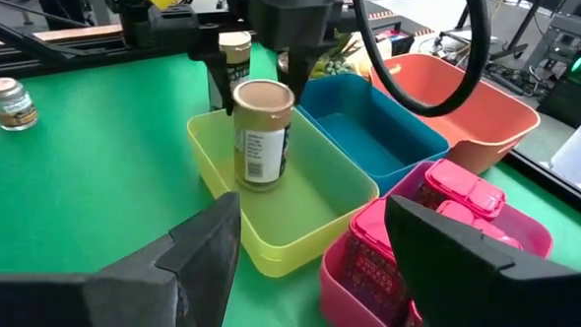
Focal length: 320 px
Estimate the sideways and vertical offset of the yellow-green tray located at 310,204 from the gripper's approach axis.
right: 1.6 centimeters, down: 12.2 centimeters
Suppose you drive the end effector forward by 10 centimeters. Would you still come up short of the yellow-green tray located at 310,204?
yes
